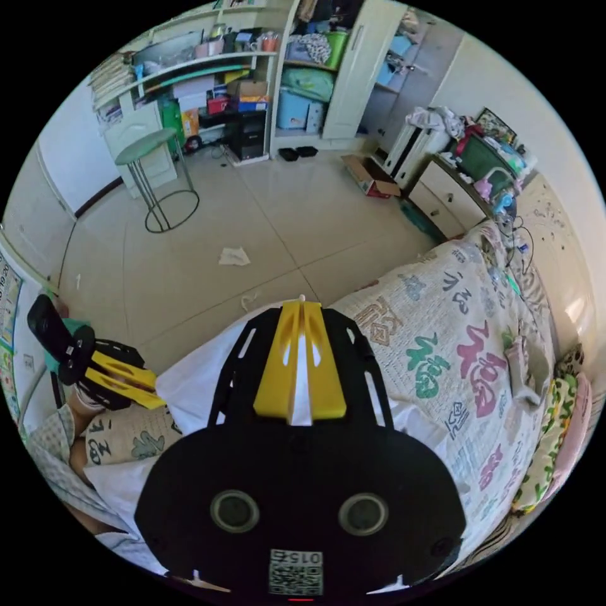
Question: distance camera point (387,240)
A) 1366 mm B) 942 mm
Answer: B)

Question: Point (425,326) or point (375,178): which one is farther away from the camera?
A) point (425,326) B) point (375,178)
Answer: B)

Question: Report the depth value at point (313,274).
A) 520 mm B) 789 mm
Answer: B)

Question: Where along the depth axis is point (284,237), counting from the camera?
A) 826 mm B) 1771 mm
Answer: A)

Question: Depth reading at point (180,223)?
A) 1280 mm B) 762 mm C) 270 mm D) 453 mm
Answer: B)

Question: Can you tell how far point (312,293) is from the camera?
A) 758 mm B) 1617 mm
Answer: A)

Question: what is distance between point (375,178) and point (312,293)
A) 900 mm B) 1794 mm
Answer: A)

